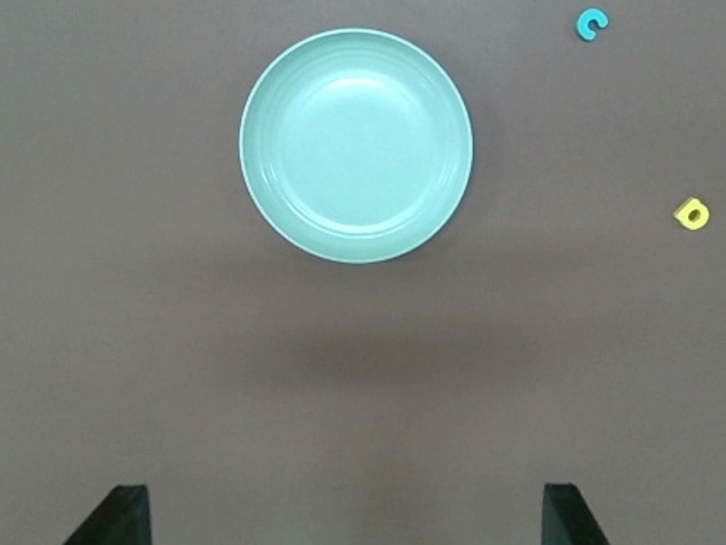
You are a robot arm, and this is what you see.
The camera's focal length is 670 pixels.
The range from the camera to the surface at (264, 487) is 68.2 cm.
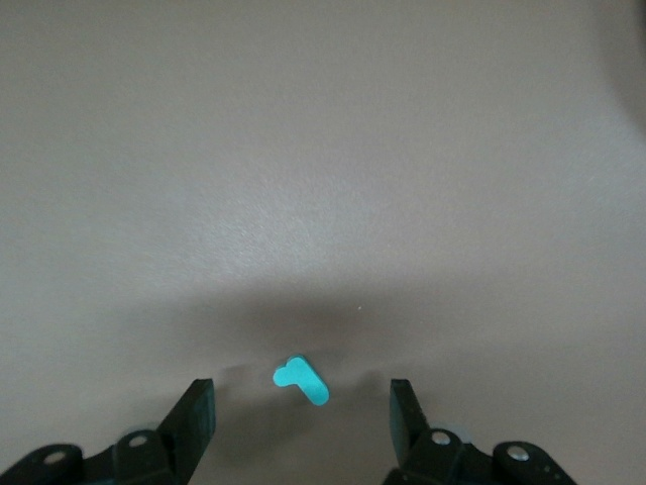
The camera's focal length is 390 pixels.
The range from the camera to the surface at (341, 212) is 19.3 cm.
